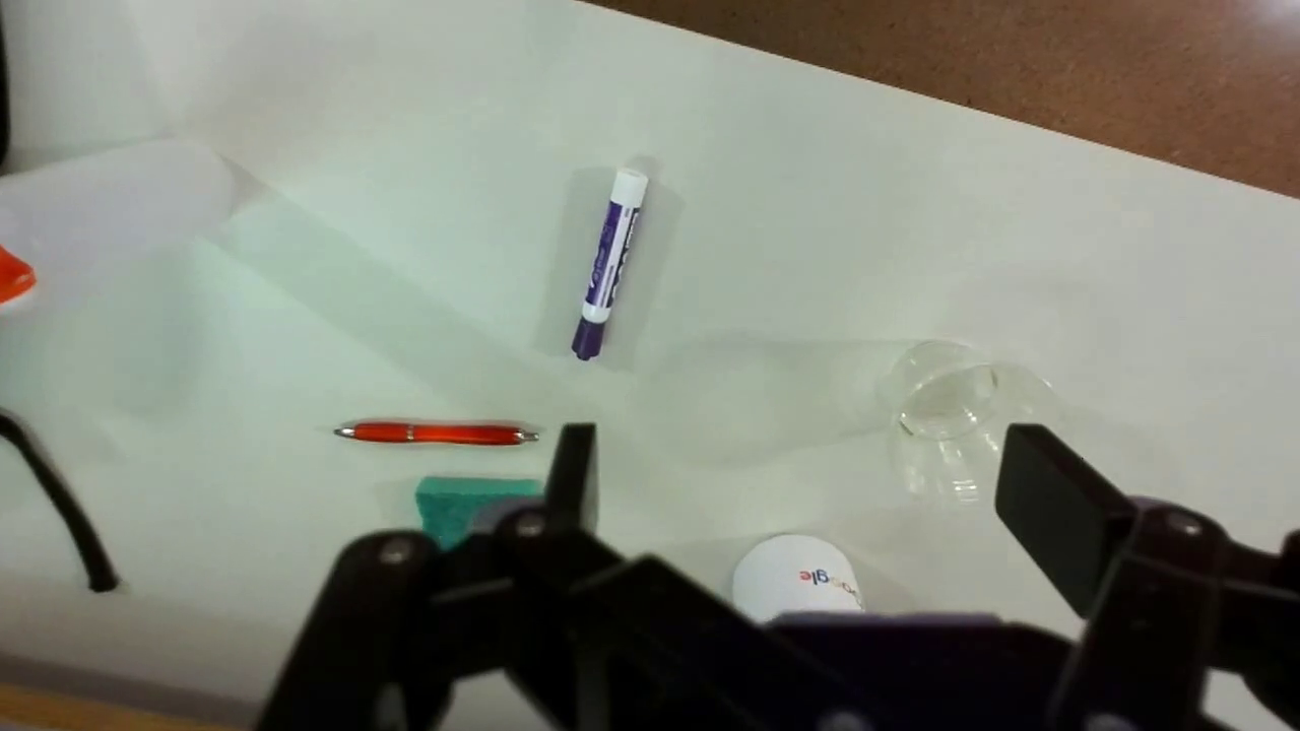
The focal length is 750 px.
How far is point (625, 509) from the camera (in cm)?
52.3
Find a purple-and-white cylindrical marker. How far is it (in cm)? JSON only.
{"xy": [630, 181], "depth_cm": 41.1}
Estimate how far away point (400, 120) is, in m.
0.419
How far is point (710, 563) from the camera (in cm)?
54.3
